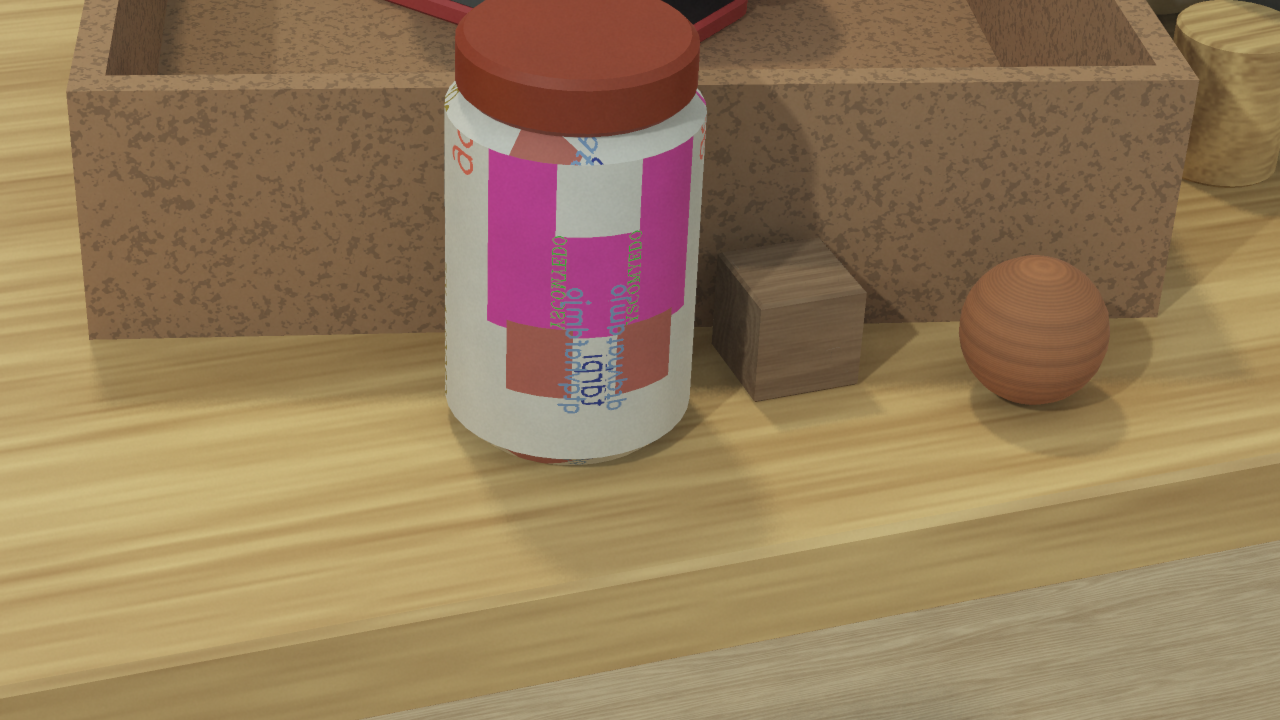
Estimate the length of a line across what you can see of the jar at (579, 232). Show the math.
Real size ≈ 6.3 cm
Endpoints: (445, 232), (699, 232)
Apparent size = 699 − 445 = 254 px
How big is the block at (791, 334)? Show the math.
Real size ≈ 4.1 cm
Endpoints: (778, 244), (800, 393)
Apparent size = √((800 − 778)² + (393 − 244)²) = 151 px
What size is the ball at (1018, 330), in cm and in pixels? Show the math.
Real size ≈ 3.9 cm
Endpoints: (959, 330), (1109, 330)
Apparent size = 1109 − 959 = 150 px
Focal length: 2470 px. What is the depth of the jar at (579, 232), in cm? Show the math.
Depth = focal length × real size / apparent size = 2470 × 6.3 / 254 = 61.3 cm
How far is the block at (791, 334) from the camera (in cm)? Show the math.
Depth = focal length × real size / apparent size = 2470 × 4.1 / 151 = 67.1 cm
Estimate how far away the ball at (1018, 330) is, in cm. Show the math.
Depth = focal length × real size / apparent size = 2470 × 3.9 / 150 = 64.2 cm
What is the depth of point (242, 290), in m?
0.670
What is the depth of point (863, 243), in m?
0.682
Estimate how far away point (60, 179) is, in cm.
74.9
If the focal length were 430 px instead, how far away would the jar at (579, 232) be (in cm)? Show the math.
Depth = focal length × real size / apparent size = 430 × 6.3 / 254 = 10.7 cm
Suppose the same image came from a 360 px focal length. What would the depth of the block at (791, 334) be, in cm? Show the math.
Depth = focal length × real size / apparent size = 360 × 4.1 / 151 = 9.8 cm
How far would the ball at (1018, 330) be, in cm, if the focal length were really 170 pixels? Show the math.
Depth = focal length × real size / apparent size = 170 × 3.9 / 150 = 4.4 cm
